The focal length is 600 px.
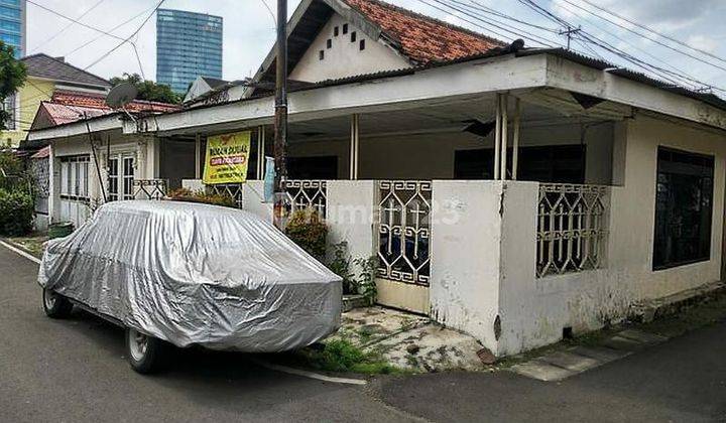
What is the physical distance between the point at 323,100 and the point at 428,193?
2.16 metres

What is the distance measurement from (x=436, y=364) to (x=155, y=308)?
9.69 feet

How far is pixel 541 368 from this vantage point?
670 cm

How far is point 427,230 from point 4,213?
53.9 ft

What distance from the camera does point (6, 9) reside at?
148ft

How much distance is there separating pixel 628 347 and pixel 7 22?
5206cm

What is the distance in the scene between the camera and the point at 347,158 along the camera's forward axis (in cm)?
1399

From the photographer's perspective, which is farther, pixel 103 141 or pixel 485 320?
pixel 103 141

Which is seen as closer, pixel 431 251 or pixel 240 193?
pixel 431 251

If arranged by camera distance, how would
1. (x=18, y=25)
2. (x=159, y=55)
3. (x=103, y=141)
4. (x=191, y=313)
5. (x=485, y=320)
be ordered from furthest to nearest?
(x=18, y=25)
(x=103, y=141)
(x=159, y=55)
(x=485, y=320)
(x=191, y=313)

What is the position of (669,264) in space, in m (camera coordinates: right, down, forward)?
(5.20, 0.90, 10.25)

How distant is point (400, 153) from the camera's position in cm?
1259

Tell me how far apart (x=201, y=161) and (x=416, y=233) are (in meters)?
7.17

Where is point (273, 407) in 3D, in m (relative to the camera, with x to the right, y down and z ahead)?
(-0.77, 1.69, 5.20)

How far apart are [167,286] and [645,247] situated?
7309mm

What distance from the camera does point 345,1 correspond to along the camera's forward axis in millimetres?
11977

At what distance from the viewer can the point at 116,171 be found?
15938 millimetres

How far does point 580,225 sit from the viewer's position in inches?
324

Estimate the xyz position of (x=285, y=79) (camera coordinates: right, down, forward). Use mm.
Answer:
(-1037, -1782, 8102)

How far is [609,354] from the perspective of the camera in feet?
24.1

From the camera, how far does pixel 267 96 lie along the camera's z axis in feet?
31.9

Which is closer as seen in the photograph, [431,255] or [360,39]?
[431,255]

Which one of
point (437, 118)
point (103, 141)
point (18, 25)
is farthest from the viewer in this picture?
point (18, 25)
